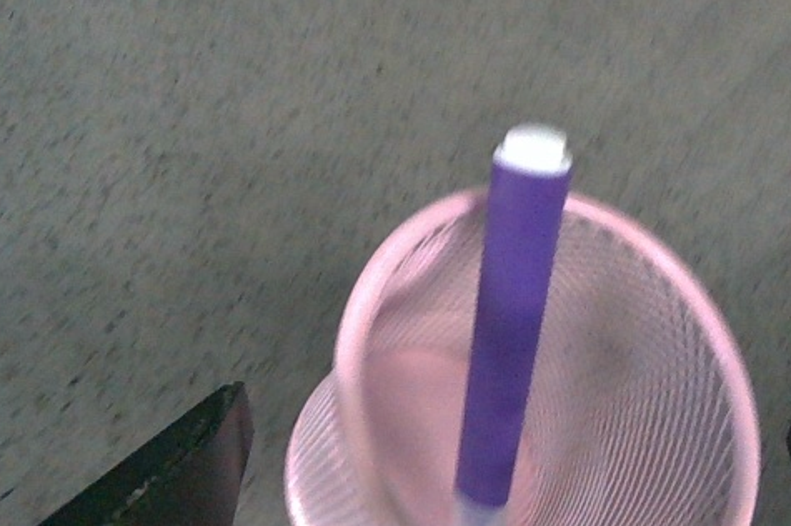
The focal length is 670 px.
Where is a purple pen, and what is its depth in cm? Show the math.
Location: (515, 330)
Endpoints: (472, 349), (534, 359)
Size in the image = sqrt((534 - 472)**2 + (359 - 349)**2) = 63 px
True size ~ 1.3 cm
Distance = focal length * true size / size in the image = 670 * 1.3 / 63 = 13.8 cm
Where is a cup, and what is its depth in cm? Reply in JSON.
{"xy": [653, 362], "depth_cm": 15.5}
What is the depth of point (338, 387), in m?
0.110
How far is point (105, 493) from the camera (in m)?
0.074
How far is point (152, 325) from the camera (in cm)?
20.1
